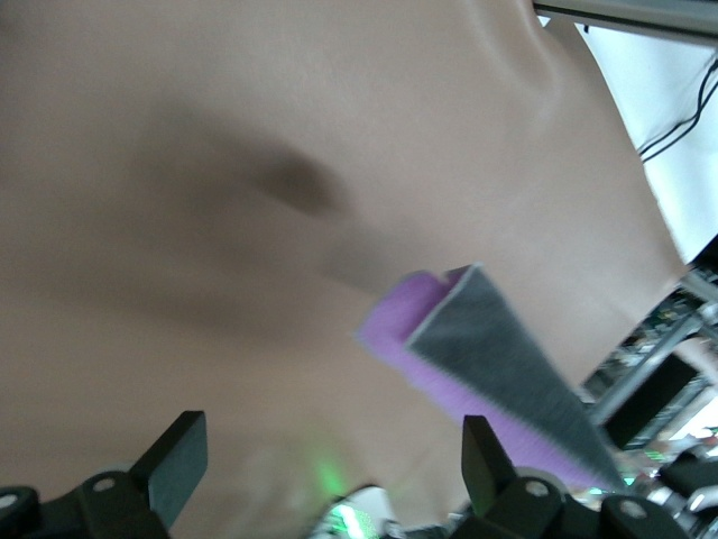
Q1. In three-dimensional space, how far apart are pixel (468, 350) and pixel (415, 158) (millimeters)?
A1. 306

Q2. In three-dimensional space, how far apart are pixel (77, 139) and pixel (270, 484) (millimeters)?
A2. 695

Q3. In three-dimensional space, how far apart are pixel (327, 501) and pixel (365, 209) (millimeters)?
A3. 736

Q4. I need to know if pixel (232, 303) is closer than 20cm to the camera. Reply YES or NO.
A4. NO

